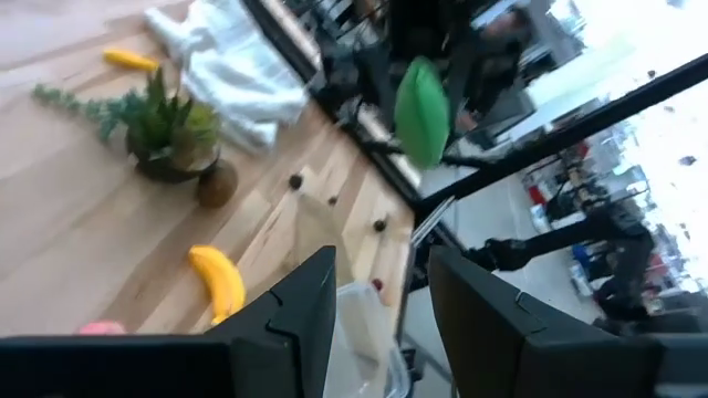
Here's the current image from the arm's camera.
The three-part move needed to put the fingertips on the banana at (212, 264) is 177 millimetres to the left, 154 millimetres down and 267 millimetres forward.
